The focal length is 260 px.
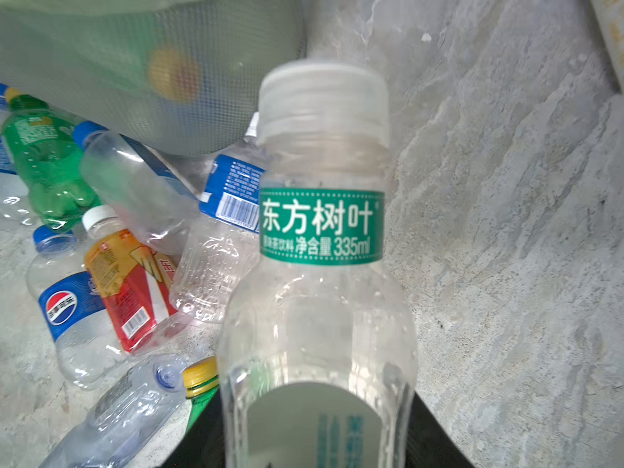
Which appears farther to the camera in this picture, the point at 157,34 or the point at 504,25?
the point at 504,25

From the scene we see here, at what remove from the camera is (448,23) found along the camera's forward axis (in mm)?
234

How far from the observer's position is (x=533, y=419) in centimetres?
20.1

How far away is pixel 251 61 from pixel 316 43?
0.10 meters

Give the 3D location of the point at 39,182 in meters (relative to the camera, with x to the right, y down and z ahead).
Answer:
(-0.252, -0.045, 0.244)

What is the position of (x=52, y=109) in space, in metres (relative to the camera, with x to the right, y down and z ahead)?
(-0.270, -0.121, 0.273)

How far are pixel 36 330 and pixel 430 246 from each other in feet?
1.42

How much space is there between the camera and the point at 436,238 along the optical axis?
8.80 inches

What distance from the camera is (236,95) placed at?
20.6cm

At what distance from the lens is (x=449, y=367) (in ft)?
0.70

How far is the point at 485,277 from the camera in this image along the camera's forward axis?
21.4cm

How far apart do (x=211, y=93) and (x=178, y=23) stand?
54mm

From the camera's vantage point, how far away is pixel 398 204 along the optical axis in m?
0.23

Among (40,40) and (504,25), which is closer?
(40,40)

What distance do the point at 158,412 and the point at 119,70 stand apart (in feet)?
0.77

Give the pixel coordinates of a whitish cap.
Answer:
(324,101)

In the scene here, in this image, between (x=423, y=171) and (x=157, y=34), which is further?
(x=423, y=171)

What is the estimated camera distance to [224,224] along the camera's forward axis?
19.7 centimetres
